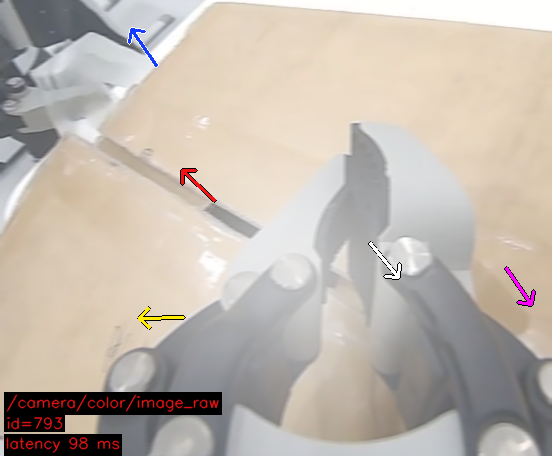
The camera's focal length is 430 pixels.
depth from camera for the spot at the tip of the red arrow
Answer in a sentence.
I'd say 211 millimeters.
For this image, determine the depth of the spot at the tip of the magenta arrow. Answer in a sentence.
It's 110 millimeters away.
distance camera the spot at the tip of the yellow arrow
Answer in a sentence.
Its depth is about 184 millimeters.
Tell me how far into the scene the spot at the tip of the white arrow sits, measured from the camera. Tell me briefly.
Somewhere near 83 millimeters.
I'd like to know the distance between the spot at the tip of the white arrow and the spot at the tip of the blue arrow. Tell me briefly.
Close to 2498 millimeters.
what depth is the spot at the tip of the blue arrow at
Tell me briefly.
Roughly 2228 millimeters from the viewpoint.
